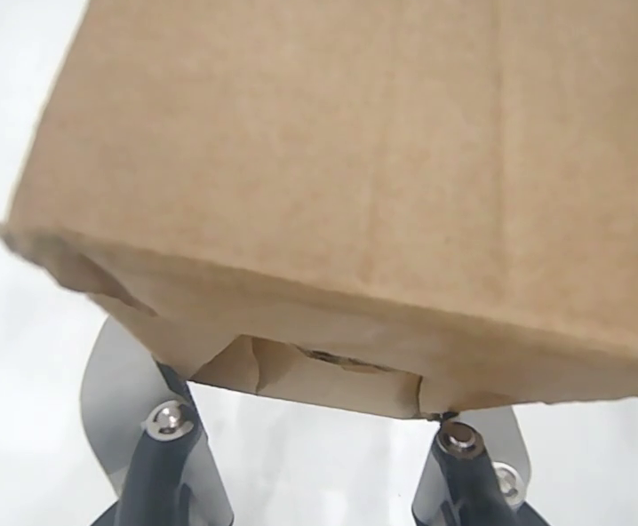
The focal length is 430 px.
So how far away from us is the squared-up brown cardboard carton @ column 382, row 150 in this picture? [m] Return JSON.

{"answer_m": 0.050}

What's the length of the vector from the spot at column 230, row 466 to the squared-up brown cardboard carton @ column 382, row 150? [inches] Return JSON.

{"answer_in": 8.0}

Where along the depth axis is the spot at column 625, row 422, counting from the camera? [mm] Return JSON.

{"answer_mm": 258}

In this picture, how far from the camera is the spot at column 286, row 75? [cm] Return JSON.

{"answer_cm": 5.2}

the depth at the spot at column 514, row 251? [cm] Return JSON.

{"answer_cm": 4.6}

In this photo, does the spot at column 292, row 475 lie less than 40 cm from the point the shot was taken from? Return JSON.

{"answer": true}

